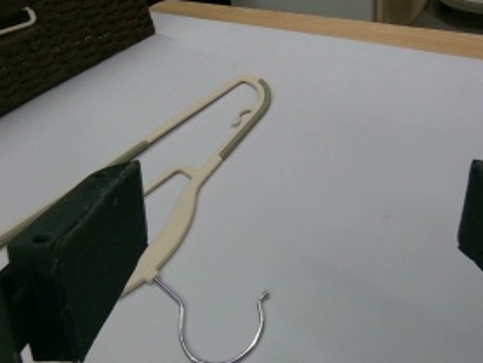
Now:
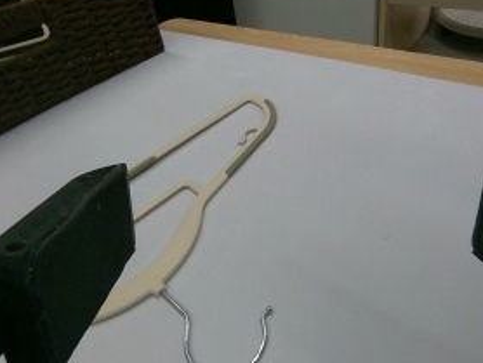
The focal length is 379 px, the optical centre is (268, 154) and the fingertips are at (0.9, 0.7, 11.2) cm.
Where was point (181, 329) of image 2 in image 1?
[176, 317]
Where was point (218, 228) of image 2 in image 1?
[212, 212]
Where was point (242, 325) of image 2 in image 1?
[238, 311]
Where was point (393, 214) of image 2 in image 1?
[390, 194]
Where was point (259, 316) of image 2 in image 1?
[256, 302]
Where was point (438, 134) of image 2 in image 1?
[437, 110]
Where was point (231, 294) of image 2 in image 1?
[227, 279]
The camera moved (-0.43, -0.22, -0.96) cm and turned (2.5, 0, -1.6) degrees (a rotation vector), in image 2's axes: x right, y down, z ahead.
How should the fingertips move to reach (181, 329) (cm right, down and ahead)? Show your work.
Same point in image 1: (176, 317)
Lens distortion: small
Corrected for the turn = (176, 317) rotated by (-2.5, 0, 1.6) degrees = (169, 334)
Disparity in x = 169 - 181 = -12 px
Pixels from centre = 169 - 268 = -99 px
Depth = (focal length * move right - pixels from centre * move ahead) / disparity = (379 * (-0.43) - (-99) * (-0.96)) / (-12) = (-162.97 - 95.04) / (-12) = -258.01 / (-12) = 21.5 cm
Right of the camera: about -5.0 cm
Down from the camera: about 10.1 cm
From the fingertips = (right, down, depth) - fingertips = (-5.0, 10.1, 21.5) - (0.9, 0.7, 11.2) = (-5.9, 9.4, 10.3) cm
Would the fingertips close on that exact spot? no
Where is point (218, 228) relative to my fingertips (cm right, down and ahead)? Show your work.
Same point in image 1: (212, 212)
Lens distortion: small
Corrected for the turn = (212, 212) rotated by (-2.5, 0, 1.6) degrees = (210, 227)
Disparity in x = 210 - 218 = -8 px, too small to triangulate
Depth: about 27.4 cm
Right of the camera = (x - centre x) * depth / focal length = (218 - 268) * 27.4 / 379 = -3.6 cm
Down from the camera = (y - centre y) * depth / focal length = (228 - 154) * 27.4 / 379 = 5.3 cm
From the fingertips = (right, down, depth) - fingertips = (-3.6, 5.3, 27.4) - (0.9, 0.7, 11.2) = (-4.5, 4.6, 16.2) cm
Would the fingertips close on that exact spot? no
